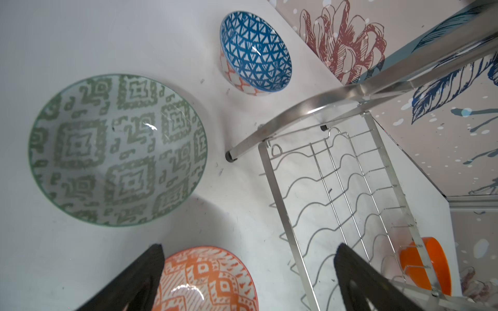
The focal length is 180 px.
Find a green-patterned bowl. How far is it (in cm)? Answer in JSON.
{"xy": [118, 143], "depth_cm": 17.5}
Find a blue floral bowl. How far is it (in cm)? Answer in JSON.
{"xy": [256, 65], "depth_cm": 29.3}
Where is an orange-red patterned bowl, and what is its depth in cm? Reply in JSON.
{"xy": [206, 281], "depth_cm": 18.7}
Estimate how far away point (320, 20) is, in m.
0.408
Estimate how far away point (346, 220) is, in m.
0.326
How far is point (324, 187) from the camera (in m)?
0.325
